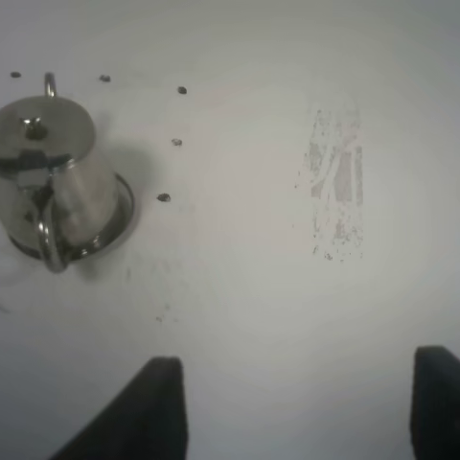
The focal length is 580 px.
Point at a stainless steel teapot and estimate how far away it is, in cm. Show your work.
Pixel: (63, 205)
Endpoints: (10, 105), (92, 253)
Size in the image = √((92 − 10)² + (253 − 105)²) = 169 px
True size ≈ 11.4 cm
Distance from the camera = focal length × true size / size in the image = 580 × 11.4 / 169 = 39.1 cm
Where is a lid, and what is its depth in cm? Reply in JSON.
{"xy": [39, 131], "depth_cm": 37.1}
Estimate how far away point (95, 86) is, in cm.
54.0
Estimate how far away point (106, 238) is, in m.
0.428
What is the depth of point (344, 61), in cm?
57.5
